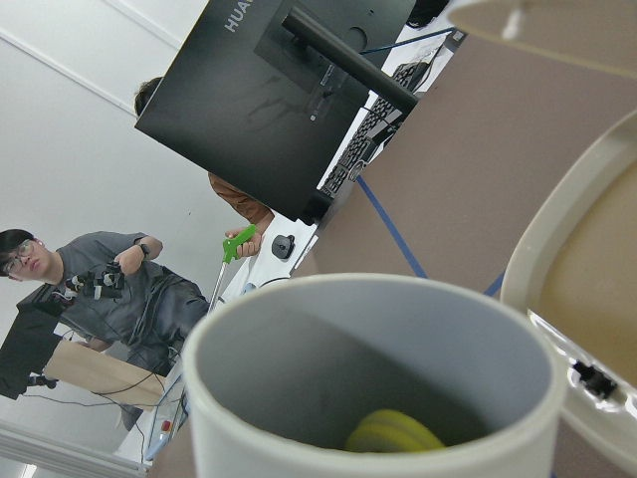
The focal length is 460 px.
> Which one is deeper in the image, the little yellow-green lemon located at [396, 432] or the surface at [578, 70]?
The surface at [578, 70]
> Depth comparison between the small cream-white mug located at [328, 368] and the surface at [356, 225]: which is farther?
The surface at [356, 225]
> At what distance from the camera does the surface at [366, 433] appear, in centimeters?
13.6 centimeters
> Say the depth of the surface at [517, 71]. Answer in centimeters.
53.0 centimeters
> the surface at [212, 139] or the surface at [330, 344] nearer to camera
The surface at [330, 344]
